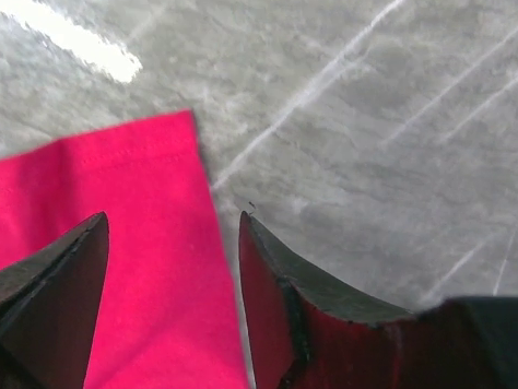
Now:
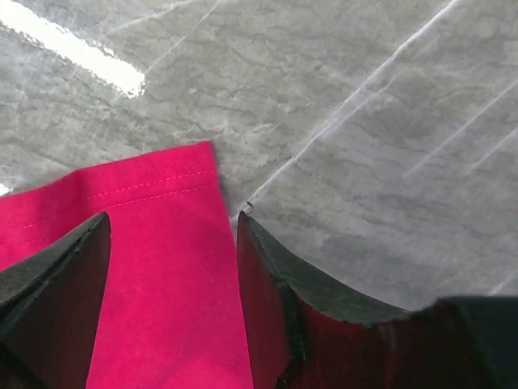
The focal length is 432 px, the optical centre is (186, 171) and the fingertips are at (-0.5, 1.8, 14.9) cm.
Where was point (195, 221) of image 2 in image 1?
[176, 188]
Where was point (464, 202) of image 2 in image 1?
[438, 171]
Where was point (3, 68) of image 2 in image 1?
out of view
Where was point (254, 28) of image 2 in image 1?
out of view
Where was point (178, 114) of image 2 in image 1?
[159, 83]
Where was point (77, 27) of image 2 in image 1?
out of view
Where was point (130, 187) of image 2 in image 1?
[112, 155]
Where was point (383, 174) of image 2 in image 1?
[359, 143]
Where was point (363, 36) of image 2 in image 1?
[341, 5]
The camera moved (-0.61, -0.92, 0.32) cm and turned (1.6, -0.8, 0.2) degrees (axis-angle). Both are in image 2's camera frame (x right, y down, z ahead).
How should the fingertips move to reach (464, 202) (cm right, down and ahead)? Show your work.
Match in image 1: (438, 171)
Lens distortion: small
Without the rotation = (438, 171) rotated by (-1.6, 0.8, -0.2) degrees = (446, 182)
Parallax in y = 182 − 202 = -20 px
Pixels from centre = 182 − 171 = 11 px
Depth = (focal length × move down − pixels from centre × move ahead) / parallax = (432 × (-0.92) − 11 × 0.32) / (-20) = (-397.44 − 3.52) / (-20) = -400.96 / (-20) = 20.0 cm
Right of the camera ≈ 13.0 cm
Down from the camera ≈ 1.5 cm
From the fingertips = (right, down, depth) − fingertips = (13.0, 1.5, 20.0) − (-0.5, 1.8, 14.9) = (13.5, -0.3, 5.1) cm
Between the fingers? no
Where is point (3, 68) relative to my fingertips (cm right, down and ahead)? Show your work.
Match in image 1: out of view, so can't triangulate
Depth by eye ≈ 20.1 cm
Right of the camera = (x − centre x) × depth / focal length = (3 − 186) × 20.1 / 432 = -8.5 cm
Down from the camera = (y − centre y) × depth / focal length = (68 − 171) × 20.1 / 432 = -4.8 cm
From the fingertips = (right, down, depth) − fingertips = (-8.5, -4.8, 20.1) − (-0.5, 1.8, 14.9) = (-8.0, -6.6, 5.2) cm
Between the fingers? no
